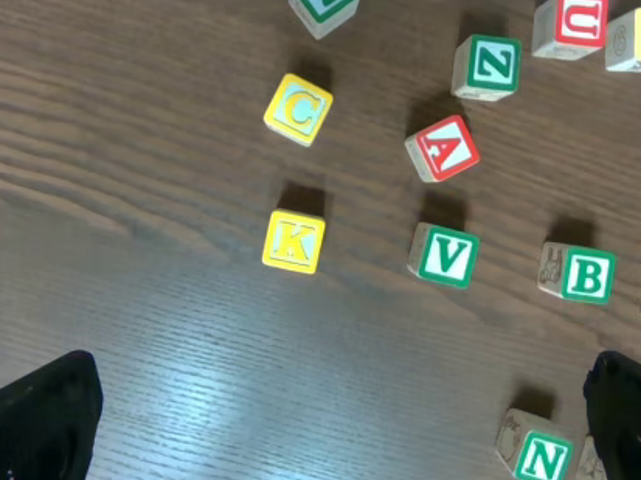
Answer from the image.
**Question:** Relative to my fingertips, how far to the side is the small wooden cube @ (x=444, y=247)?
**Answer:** 0.06 m right

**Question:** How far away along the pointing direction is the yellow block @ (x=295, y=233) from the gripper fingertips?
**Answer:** 0.17 m

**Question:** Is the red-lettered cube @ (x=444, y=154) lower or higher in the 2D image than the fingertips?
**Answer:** higher

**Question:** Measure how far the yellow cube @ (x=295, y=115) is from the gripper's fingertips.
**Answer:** 0.20 m

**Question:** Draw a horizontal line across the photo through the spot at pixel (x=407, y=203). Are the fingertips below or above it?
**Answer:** below

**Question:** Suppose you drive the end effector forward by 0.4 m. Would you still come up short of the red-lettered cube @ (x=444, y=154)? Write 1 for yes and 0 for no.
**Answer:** 0

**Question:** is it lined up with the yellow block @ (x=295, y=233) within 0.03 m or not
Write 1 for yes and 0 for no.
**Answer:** 0

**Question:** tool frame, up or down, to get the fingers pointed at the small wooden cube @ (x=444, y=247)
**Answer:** down

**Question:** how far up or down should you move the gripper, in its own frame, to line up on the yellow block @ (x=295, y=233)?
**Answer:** 0.06 m down

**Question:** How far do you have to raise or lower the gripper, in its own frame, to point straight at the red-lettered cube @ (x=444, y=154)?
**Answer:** 0.03 m down

